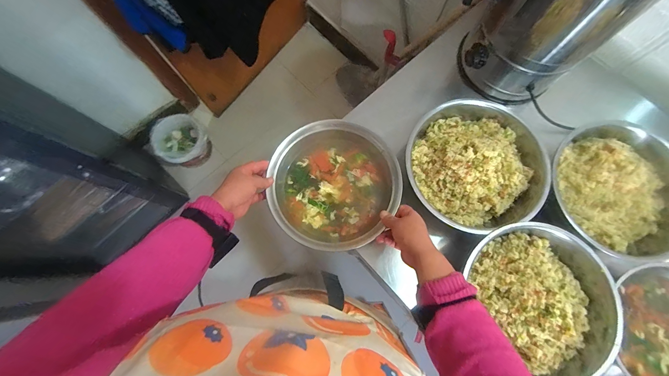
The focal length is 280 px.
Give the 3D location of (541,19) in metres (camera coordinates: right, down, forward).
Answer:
(0.388, -0.316, 0.530)

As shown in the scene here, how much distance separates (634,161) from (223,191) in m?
0.80

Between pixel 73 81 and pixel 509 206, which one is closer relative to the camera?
pixel 509 206

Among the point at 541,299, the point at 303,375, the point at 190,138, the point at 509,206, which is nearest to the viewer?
the point at 303,375

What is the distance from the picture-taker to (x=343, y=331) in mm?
293

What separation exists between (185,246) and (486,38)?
73.2 cm

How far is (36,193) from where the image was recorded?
0.93 metres

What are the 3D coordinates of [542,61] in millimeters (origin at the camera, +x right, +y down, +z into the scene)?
(435, -266, 593)

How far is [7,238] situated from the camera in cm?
95.2

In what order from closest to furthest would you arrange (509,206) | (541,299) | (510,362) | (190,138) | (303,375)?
(303,375)
(510,362)
(541,299)
(509,206)
(190,138)

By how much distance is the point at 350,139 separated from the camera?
653 mm

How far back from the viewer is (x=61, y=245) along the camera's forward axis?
3.805 feet

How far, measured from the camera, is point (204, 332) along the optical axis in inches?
10.19

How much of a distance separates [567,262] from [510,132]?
0.957 feet

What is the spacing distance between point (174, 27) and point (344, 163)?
782 millimetres

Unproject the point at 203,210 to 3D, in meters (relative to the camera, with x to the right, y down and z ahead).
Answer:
(-0.206, 0.036, 0.445)

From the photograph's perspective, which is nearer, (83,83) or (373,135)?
(373,135)

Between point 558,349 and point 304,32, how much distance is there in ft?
5.61

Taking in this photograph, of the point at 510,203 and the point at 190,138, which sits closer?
the point at 510,203

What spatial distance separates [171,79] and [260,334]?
5.018 ft

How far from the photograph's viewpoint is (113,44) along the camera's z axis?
1.14 m

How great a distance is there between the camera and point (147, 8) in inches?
33.00

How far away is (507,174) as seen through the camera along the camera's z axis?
1.887 feet
